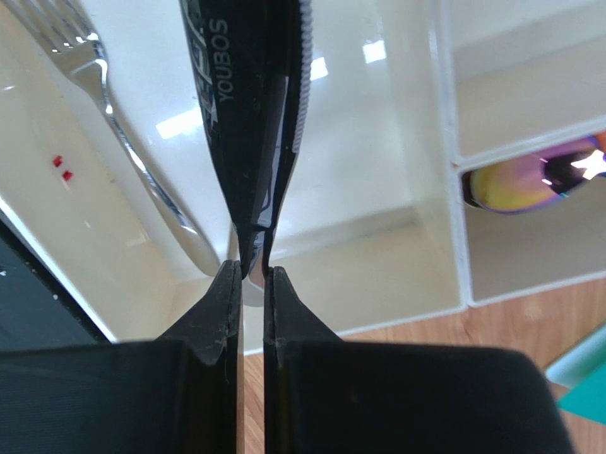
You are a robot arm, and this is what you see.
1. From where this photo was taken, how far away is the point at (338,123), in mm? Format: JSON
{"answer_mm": 213}
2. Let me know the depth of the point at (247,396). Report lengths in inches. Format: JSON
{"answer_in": 3.9}
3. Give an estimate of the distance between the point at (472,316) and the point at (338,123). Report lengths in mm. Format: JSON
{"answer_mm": 182}
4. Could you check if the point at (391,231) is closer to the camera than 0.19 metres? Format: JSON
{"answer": false}
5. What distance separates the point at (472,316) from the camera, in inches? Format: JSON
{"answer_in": 12.1}
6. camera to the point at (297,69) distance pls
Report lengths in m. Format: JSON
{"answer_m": 0.077}
